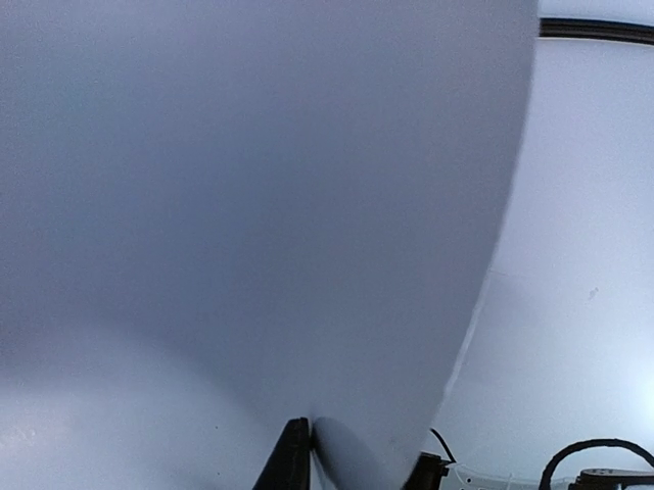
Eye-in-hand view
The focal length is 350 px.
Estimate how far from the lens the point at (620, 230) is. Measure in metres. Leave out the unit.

0.473

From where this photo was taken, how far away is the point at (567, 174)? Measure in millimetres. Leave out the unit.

512

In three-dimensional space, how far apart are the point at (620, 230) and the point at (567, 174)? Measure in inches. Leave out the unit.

5.9

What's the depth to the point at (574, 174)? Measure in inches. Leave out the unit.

19.9

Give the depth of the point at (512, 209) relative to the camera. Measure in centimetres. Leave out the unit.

56.4

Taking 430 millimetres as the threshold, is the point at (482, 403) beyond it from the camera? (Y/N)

Y

